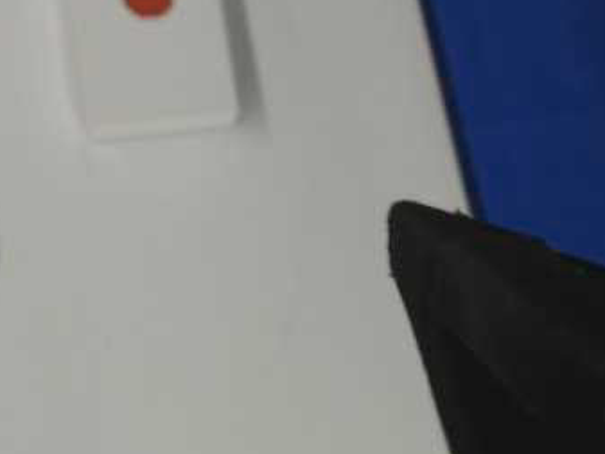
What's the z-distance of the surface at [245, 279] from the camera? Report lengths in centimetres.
I'd say 43.8 centimetres.
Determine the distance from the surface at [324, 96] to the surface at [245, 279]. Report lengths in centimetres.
About 8.1 centimetres apart.
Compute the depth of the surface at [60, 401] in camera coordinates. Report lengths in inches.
Estimated at 16.3 inches.
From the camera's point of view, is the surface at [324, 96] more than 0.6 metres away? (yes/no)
No
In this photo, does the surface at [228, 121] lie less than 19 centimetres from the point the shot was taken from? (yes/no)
No
